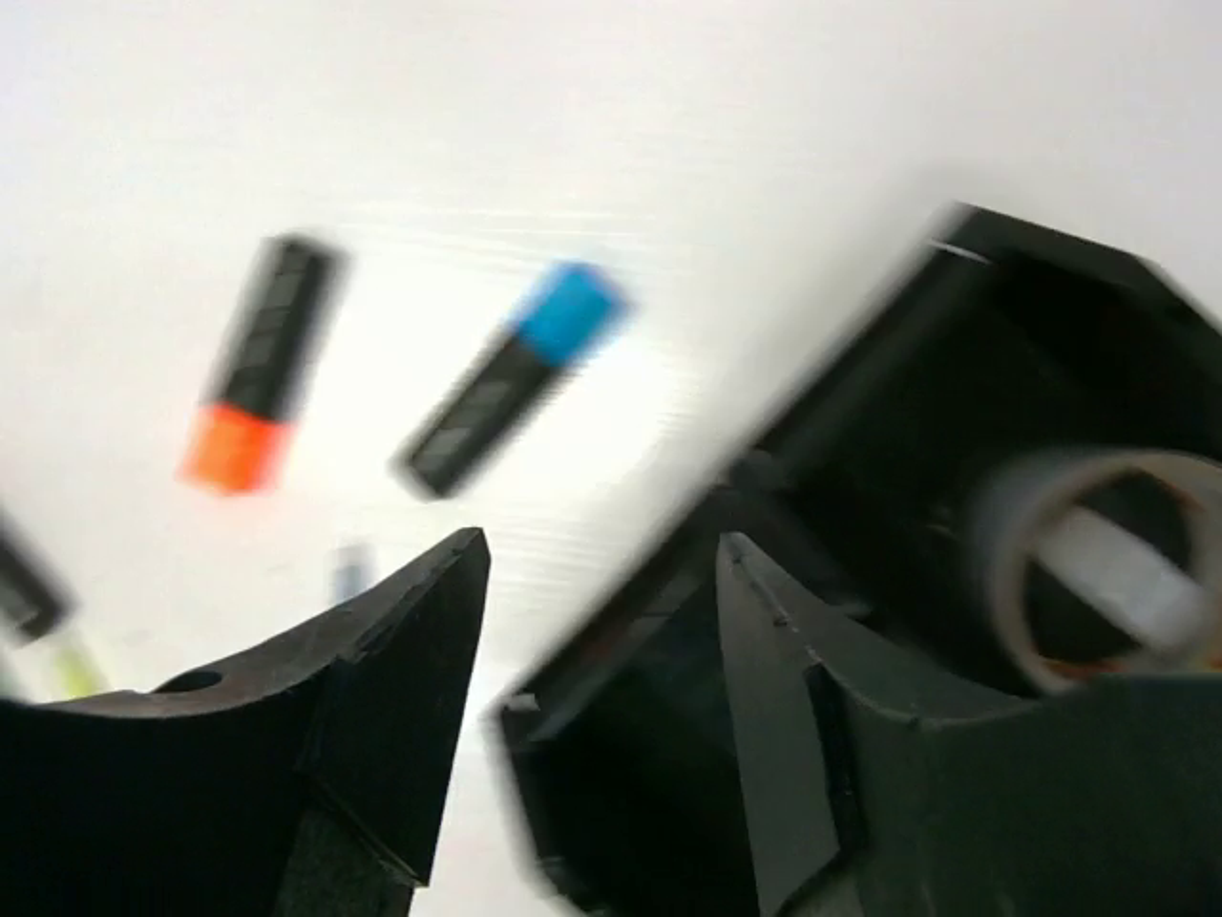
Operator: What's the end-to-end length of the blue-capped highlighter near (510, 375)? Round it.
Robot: I'd put the blue-capped highlighter near (510, 375) at 11 centimeters.
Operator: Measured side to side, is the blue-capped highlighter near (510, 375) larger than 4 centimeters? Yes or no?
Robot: No
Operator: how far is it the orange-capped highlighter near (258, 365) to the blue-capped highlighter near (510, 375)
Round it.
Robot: Just about 10 centimeters.
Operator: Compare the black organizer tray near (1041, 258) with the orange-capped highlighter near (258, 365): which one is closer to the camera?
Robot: I'd say the black organizer tray.
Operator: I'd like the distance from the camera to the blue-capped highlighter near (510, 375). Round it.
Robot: Estimated at 28 centimeters.
